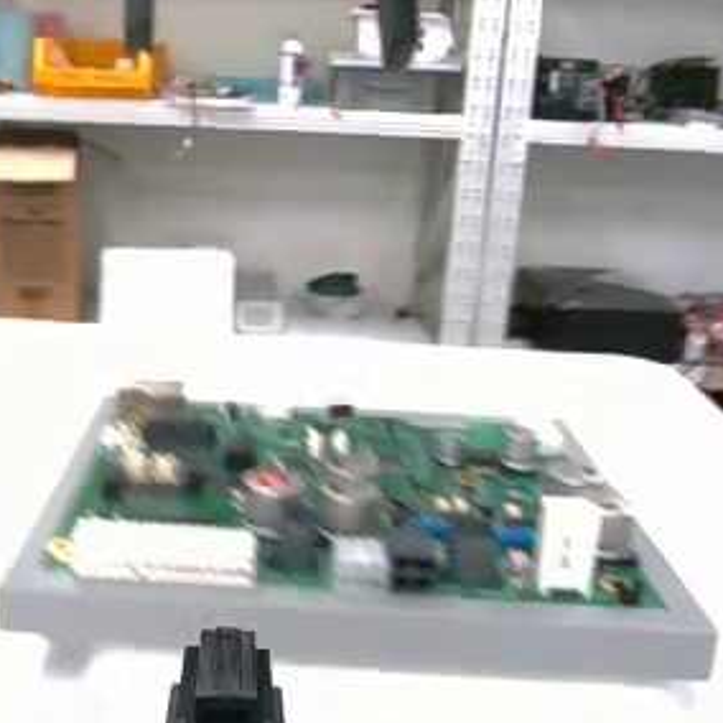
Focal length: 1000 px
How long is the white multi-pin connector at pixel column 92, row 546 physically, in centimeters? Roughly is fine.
6
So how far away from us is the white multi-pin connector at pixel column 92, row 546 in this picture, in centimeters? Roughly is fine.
30
